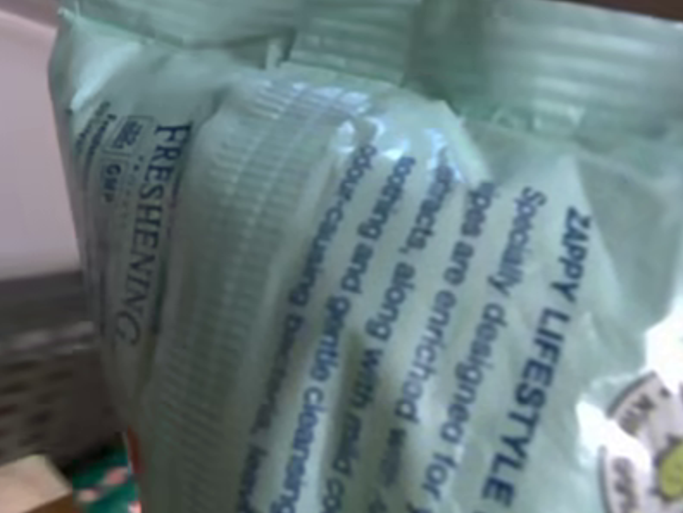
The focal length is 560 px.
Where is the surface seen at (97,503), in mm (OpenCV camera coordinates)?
(-183, 184, 398)

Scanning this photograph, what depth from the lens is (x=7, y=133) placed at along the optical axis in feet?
1.398

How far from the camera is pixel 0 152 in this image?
432 mm

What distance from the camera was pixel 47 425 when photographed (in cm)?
40.8

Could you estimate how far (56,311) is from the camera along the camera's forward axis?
0.346 meters

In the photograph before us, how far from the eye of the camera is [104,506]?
0.398 m

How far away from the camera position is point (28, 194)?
0.479m

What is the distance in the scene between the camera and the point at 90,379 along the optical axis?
0.415 m

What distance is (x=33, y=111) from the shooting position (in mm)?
430

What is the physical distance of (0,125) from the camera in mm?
417

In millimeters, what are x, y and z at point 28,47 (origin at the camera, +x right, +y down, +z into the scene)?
(-230, -153, 395)
